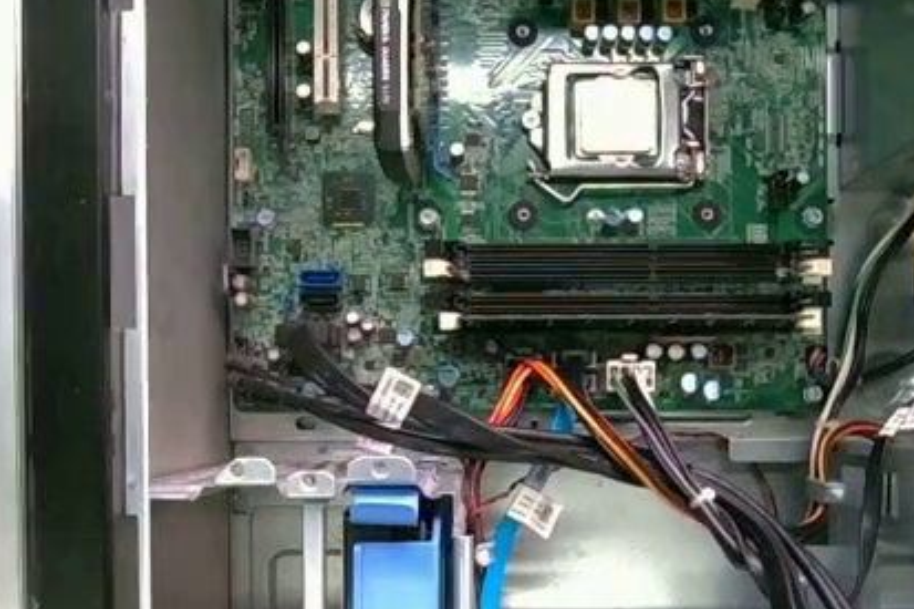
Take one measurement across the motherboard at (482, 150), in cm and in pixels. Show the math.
Real size ≈ 24.2 cm
Opposite edges: (233, 150), (824, 150)
Apparent size = 824 - 233 = 591 px
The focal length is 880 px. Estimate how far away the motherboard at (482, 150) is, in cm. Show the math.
Distance from the camera = focal length × real size / apparent size = 880 × 24.2 / 591 = 36.0 cm
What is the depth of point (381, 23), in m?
0.291
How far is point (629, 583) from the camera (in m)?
0.380
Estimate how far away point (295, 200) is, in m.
0.359
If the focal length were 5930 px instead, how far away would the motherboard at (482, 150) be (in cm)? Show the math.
Distance from the camera = focal length × real size / apparent size = 5930 × 24.2 / 591 = 242.8 cm
